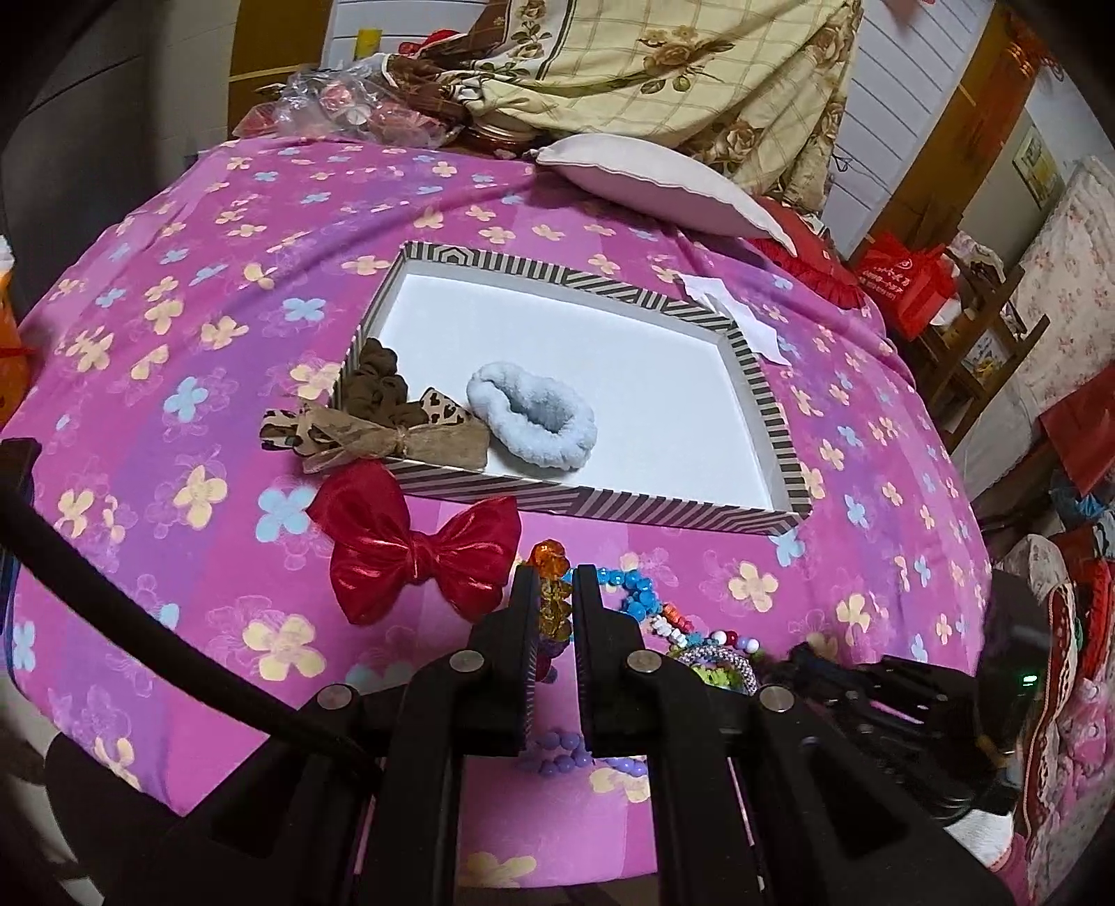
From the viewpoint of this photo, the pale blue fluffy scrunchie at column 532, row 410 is 0.257 meters away.
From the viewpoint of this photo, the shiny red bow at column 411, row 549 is 0.202 meters away.
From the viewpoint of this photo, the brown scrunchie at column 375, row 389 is 0.234 meters away.
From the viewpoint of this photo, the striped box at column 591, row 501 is 0.244 meters away.
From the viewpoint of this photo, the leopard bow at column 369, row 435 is 0.198 meters away.
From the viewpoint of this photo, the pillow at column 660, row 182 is 0.479 meters away.
